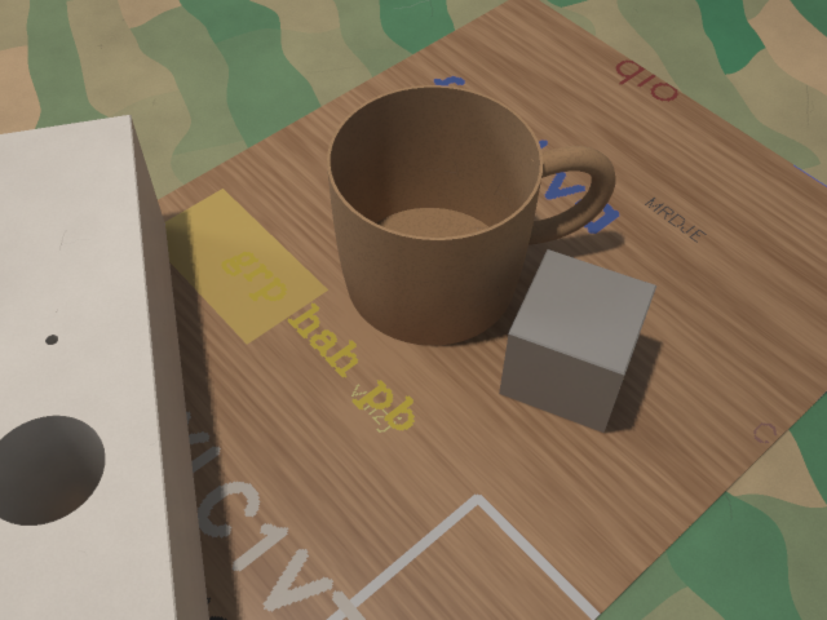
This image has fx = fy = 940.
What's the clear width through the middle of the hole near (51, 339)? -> 4 mm.
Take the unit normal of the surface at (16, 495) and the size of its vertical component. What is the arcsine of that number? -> 0°.
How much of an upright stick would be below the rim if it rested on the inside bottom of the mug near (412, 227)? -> 69 mm.
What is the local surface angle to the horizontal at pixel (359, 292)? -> 85°.
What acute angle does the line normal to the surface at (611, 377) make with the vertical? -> 89°.
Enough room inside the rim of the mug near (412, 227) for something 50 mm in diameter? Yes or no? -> Yes.
